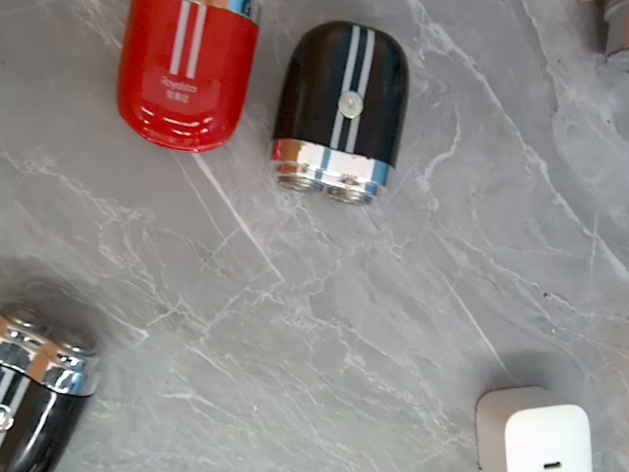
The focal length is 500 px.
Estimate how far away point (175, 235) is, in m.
0.236
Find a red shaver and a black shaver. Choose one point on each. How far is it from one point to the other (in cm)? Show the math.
Red shaver: pixel (194, 21), depth ≈ 20.3 cm
Black shaver: pixel (26, 368), depth ≈ 19.9 cm
Offset in the image plane ≈ 14.8 cm
Depth offset = 20.3 - 19.9 = 0.4 cm
Distance = √(offset in the image plane² + depth offset²) = √(14.8² + 0.4²) = 14.8 cm
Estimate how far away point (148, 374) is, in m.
0.235
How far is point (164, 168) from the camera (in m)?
0.235
